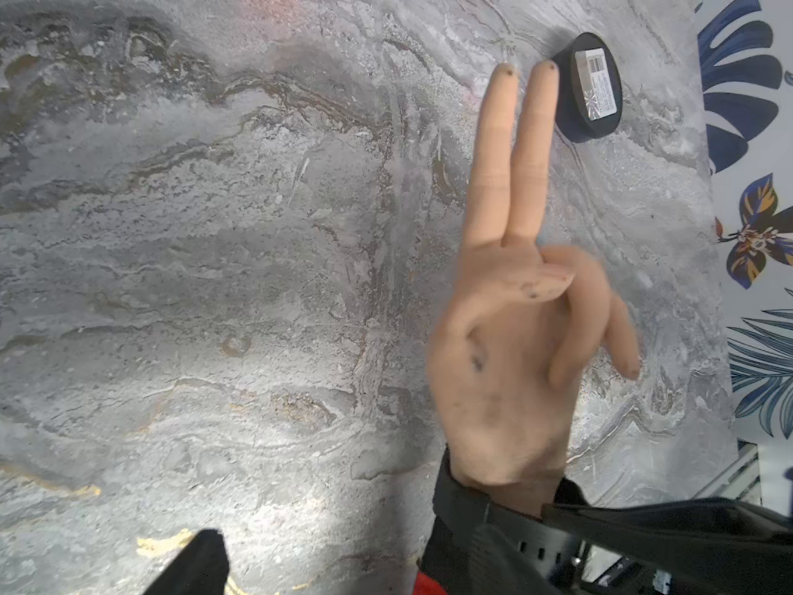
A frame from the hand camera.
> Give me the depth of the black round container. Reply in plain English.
Its depth is about 13.0 inches.
